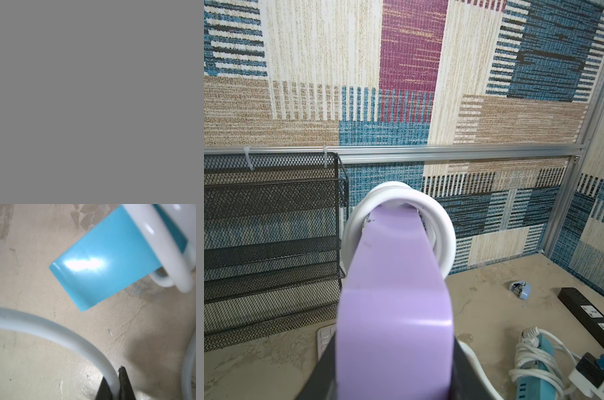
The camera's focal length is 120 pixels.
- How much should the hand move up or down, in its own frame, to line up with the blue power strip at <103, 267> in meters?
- Up 0.077 m
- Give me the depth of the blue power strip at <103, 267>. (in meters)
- 0.064 m
